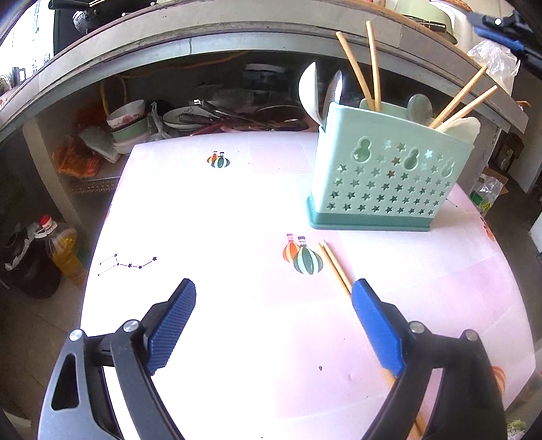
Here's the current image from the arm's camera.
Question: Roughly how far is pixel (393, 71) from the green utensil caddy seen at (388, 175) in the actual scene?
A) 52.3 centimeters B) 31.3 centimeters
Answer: B) 31.3 centimeters

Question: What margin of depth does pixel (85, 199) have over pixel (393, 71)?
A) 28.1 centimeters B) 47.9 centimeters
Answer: A) 28.1 centimeters

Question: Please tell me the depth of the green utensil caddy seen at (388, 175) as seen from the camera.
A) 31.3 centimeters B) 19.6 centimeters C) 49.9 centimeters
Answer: B) 19.6 centimeters

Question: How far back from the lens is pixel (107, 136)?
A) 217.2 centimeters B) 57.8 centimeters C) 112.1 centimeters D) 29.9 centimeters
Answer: B) 57.8 centimeters

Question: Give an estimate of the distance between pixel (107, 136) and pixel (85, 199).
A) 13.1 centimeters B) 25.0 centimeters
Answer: B) 25.0 centimeters

